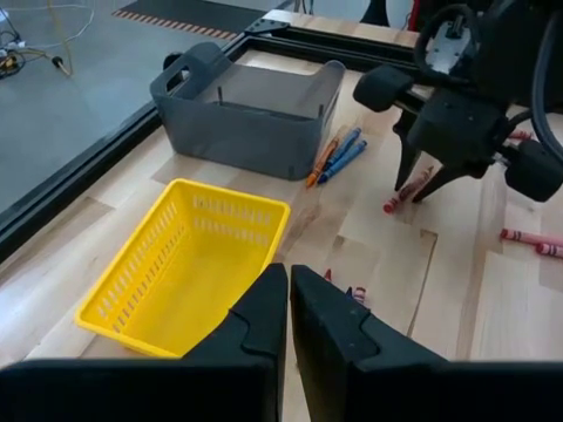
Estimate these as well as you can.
Am I, at my fingertips, closer than 10 centimetres to the yellow bin at pixel (183, 267)? Yes or no?

no

